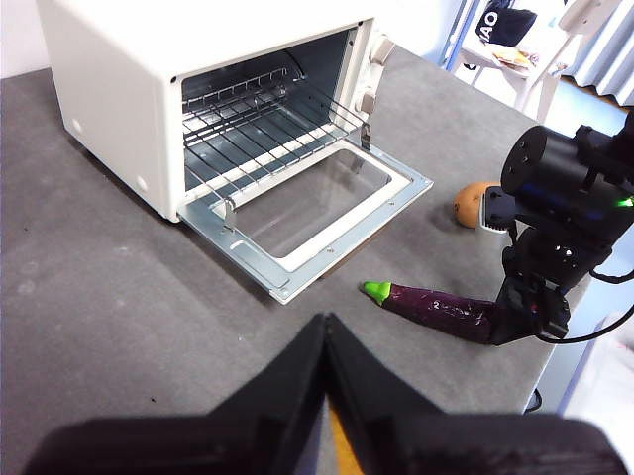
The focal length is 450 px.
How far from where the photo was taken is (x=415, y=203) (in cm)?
63.5

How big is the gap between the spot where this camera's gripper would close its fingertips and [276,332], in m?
0.340

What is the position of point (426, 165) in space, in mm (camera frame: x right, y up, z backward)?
(159, 113, -702)

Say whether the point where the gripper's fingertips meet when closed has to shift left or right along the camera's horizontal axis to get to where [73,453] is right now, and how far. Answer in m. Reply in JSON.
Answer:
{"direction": "left", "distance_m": 0.030}

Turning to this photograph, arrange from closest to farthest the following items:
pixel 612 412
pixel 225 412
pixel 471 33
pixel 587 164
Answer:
1. pixel 225 412
2. pixel 587 164
3. pixel 612 412
4. pixel 471 33

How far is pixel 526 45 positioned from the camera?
6.226ft

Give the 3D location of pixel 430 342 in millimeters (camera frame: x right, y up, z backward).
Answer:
(113, -112, -481)

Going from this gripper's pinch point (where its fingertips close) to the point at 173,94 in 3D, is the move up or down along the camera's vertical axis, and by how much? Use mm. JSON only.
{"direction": "up", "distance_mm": 151}

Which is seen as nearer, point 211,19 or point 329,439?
point 329,439

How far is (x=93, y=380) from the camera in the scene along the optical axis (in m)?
0.386

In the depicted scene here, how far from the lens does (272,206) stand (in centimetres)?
57.4

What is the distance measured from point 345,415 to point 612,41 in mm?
3413

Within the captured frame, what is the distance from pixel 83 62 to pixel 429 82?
2.148 ft

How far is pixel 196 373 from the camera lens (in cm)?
40.8

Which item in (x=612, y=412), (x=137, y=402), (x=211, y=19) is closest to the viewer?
(x=137, y=402)

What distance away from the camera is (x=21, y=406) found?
361mm

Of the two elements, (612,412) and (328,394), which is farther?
(612,412)

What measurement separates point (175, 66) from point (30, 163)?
29.4 centimetres

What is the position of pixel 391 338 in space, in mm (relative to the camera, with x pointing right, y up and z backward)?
(71, -107, -474)

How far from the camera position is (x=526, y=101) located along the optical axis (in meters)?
1.880

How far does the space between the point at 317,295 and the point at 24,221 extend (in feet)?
1.062

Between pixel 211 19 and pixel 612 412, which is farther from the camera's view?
pixel 612 412

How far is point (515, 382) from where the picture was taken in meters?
0.466

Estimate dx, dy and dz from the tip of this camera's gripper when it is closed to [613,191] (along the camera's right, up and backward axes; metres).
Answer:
(0.220, 0.065, -0.222)

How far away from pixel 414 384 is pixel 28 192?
1.547 ft

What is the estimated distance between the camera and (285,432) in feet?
0.239

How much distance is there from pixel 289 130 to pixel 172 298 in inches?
12.00
